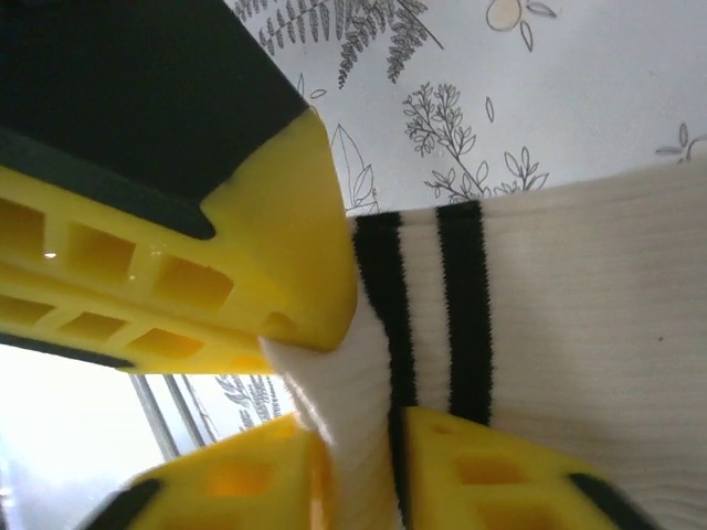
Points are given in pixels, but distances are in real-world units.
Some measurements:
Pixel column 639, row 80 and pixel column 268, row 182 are 7.7 centimeters apart.
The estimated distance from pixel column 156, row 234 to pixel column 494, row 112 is 8.3 centimeters.
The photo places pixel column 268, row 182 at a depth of 6.0 centimeters.
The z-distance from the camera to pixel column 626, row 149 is 8.7 centimeters.
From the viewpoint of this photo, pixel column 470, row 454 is 7.1 centimeters away.
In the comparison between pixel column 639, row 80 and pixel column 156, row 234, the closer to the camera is pixel column 156, row 234.
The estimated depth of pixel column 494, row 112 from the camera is 10.3 centimeters.
